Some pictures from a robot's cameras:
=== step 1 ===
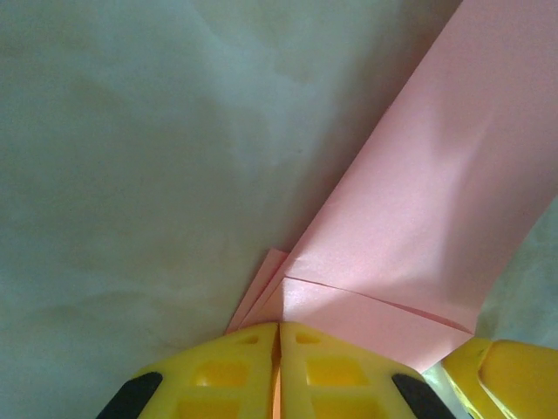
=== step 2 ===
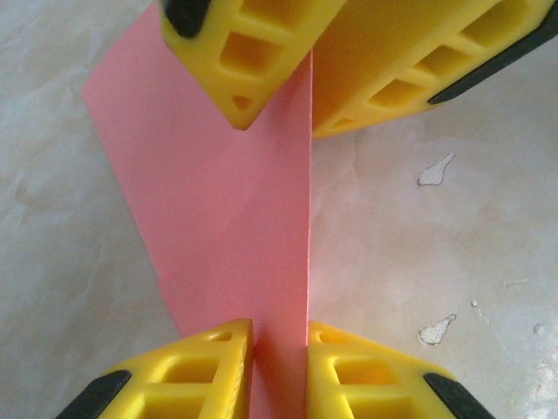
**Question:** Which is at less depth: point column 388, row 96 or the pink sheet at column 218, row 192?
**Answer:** I'd say point column 388, row 96.

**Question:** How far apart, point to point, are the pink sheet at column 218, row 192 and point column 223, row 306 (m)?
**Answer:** Roughly 0.039 meters.

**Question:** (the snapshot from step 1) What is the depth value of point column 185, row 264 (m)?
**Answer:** Around 0.075 meters.

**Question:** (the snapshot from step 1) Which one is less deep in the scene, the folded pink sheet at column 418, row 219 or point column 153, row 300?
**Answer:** Pretty sure it's point column 153, row 300.

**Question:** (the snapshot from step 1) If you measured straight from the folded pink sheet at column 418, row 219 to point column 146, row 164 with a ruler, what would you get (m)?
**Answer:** My estimate is 0.075 meters.

